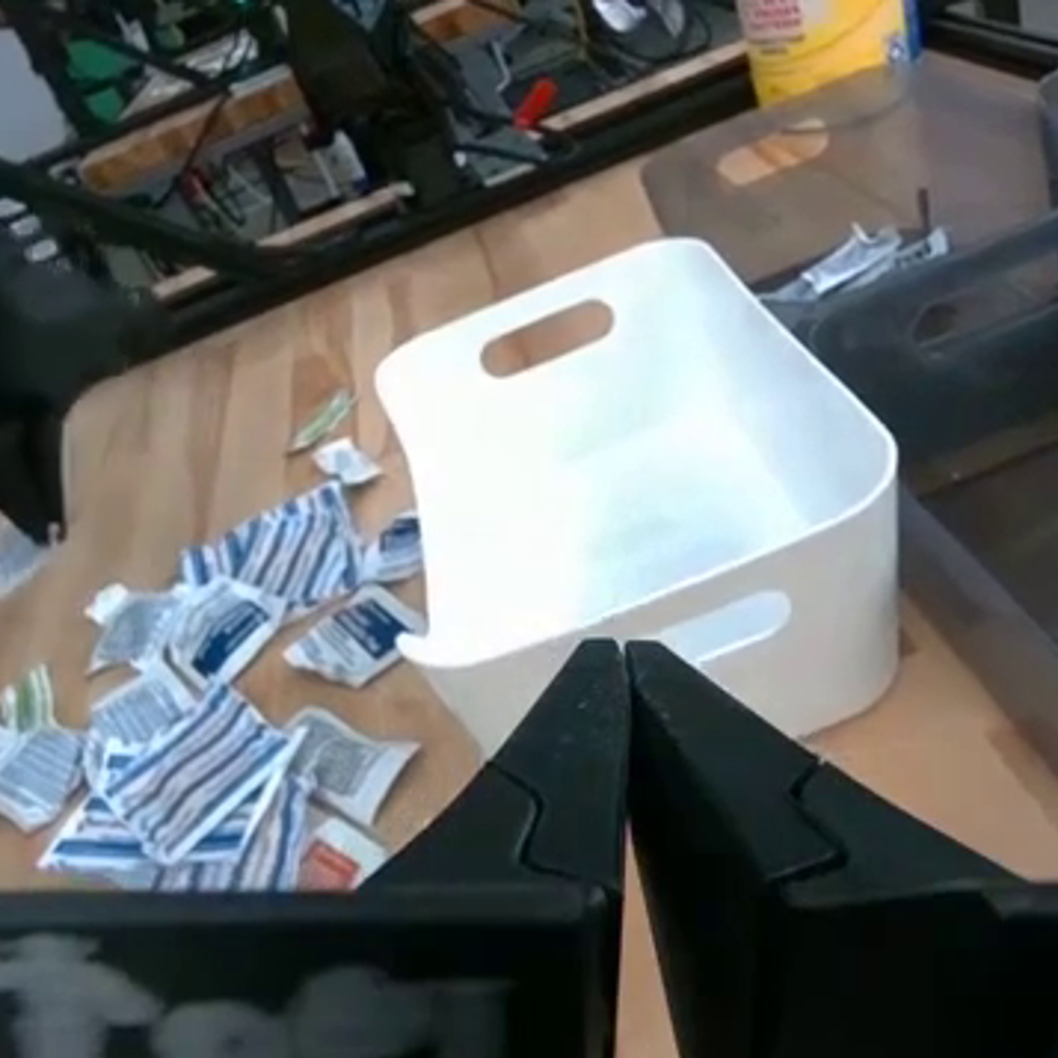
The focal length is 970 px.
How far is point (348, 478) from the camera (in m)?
0.480
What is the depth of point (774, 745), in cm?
7.9
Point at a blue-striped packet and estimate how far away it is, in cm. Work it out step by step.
Position in the image: (203, 769)
Endpoints: (130, 827), (262, 721)
Size in pixels = √((262 − 130)² + (827 − 721)²) = 169 px
True size ≈ 5.7 cm
Depth = focal length × true size / size in pixels = 970 × 5.7 / 169 = 32.7 cm
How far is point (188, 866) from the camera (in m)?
0.311
